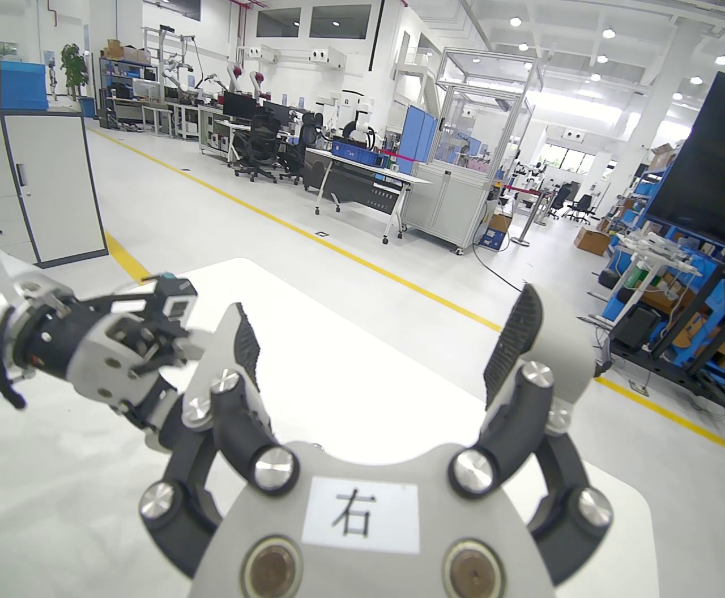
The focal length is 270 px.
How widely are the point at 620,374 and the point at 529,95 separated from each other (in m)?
2.98

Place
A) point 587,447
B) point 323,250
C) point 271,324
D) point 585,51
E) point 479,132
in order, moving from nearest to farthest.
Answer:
point 271,324
point 587,447
point 323,250
point 479,132
point 585,51

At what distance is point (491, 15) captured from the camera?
516.4cm

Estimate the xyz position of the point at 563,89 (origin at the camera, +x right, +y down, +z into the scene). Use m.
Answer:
(4.262, -4.284, 5.560)

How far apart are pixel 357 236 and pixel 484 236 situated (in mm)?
1936

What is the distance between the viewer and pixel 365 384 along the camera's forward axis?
0.47 meters

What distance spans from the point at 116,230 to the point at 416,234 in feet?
10.27

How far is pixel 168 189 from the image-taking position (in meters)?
3.08

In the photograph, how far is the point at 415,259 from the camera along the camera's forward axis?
2.84 m

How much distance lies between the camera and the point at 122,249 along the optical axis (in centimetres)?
187.0

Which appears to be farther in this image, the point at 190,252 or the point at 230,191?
the point at 230,191

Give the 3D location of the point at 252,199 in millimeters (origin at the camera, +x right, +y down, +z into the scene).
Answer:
(-1490, -1113, 3430)

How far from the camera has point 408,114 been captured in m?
6.78

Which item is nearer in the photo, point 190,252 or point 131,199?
point 190,252

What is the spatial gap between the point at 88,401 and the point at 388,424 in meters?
0.44

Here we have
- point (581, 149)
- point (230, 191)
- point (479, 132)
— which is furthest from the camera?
point (581, 149)

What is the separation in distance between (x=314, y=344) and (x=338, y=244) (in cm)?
229.8

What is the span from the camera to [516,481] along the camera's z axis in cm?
37.2

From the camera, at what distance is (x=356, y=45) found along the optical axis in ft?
19.34

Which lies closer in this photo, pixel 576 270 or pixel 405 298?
pixel 405 298

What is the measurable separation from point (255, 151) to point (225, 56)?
154.49 inches

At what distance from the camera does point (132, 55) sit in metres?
4.53

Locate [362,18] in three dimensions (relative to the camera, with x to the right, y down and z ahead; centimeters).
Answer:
(-14.7, -595.0, 563.3)
